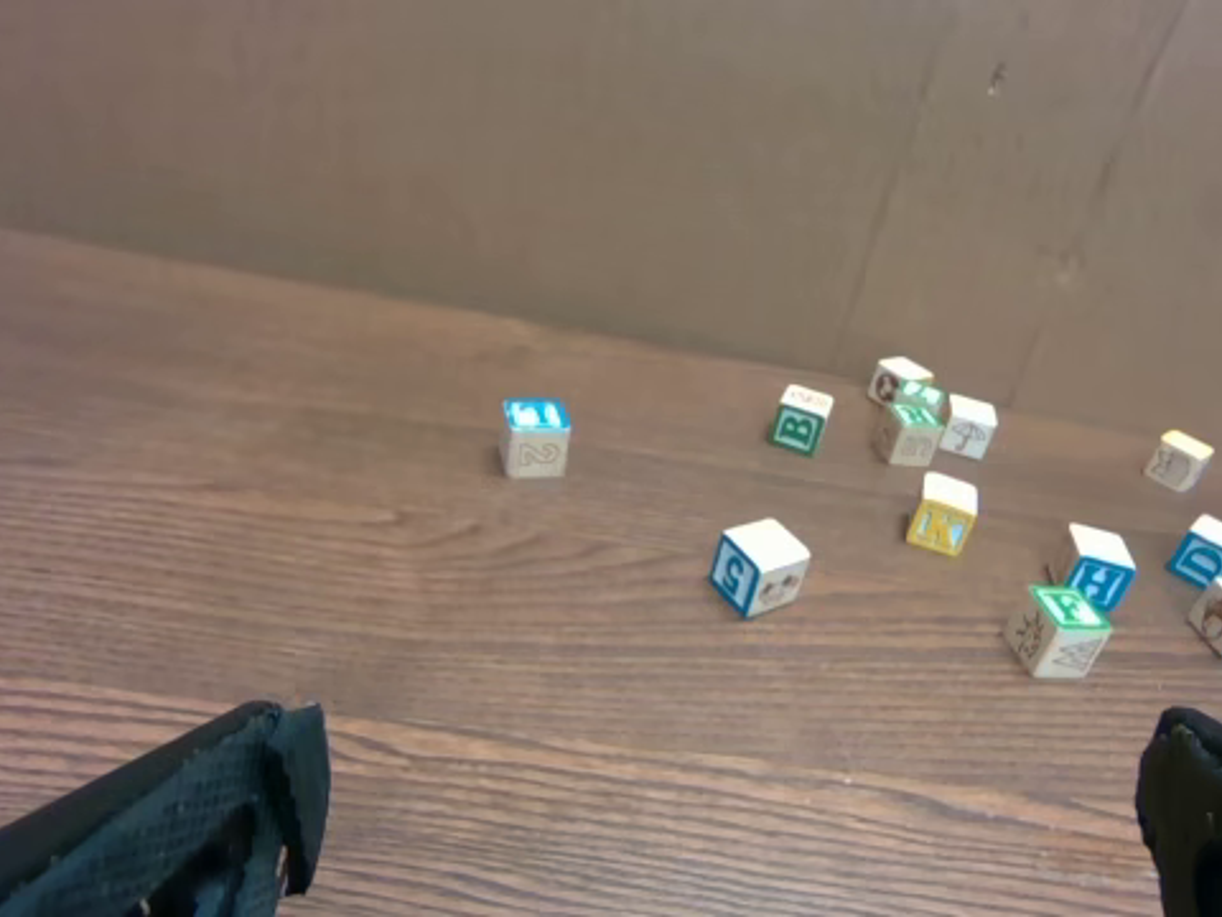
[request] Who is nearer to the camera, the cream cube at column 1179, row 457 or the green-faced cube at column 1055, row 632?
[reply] the green-faced cube
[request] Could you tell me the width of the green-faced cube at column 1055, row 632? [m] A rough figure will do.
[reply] around 0.04 m
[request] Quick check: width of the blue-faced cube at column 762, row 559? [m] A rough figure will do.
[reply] around 0.05 m
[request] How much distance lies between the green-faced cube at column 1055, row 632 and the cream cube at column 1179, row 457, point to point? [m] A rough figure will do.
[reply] around 0.29 m
